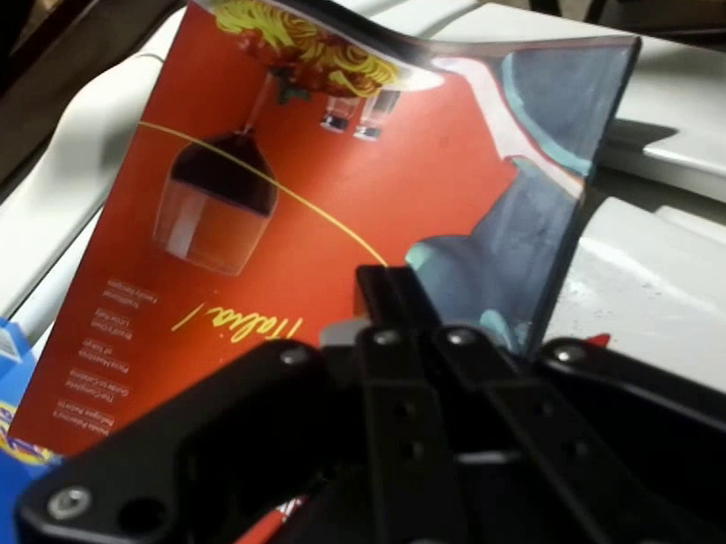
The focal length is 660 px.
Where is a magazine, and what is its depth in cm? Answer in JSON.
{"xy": [347, 145], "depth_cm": 36.1}
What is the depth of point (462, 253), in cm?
29.7
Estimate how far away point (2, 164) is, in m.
0.648
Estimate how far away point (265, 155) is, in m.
0.363
